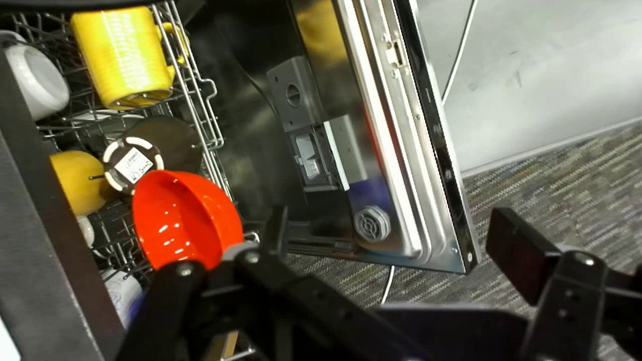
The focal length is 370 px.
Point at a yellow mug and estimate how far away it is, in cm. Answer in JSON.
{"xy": [119, 36], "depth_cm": 40.2}
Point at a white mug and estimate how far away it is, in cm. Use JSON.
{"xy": [43, 85], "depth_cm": 42.4}
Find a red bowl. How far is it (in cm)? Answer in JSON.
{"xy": [188, 227], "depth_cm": 39.6}
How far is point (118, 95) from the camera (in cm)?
40.7
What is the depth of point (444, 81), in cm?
114.1
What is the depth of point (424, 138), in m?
0.459
